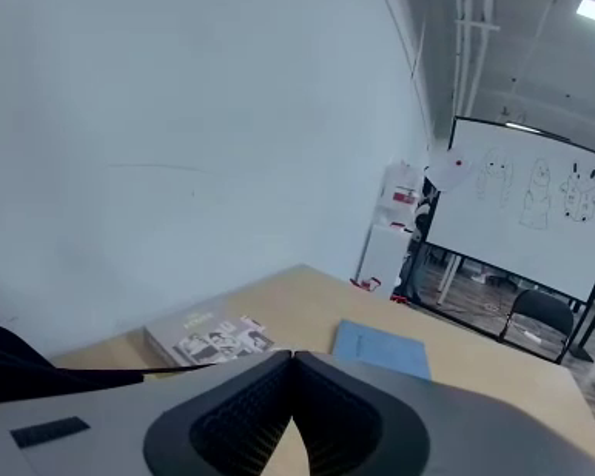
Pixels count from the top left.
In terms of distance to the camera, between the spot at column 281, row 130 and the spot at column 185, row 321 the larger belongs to the spot at column 281, row 130.
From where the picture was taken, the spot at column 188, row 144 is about 385 millimeters away.
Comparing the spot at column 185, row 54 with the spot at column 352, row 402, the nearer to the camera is the spot at column 352, row 402.
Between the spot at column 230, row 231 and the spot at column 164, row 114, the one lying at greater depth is the spot at column 230, row 231.
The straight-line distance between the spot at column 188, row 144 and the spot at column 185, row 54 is 159 millimeters.
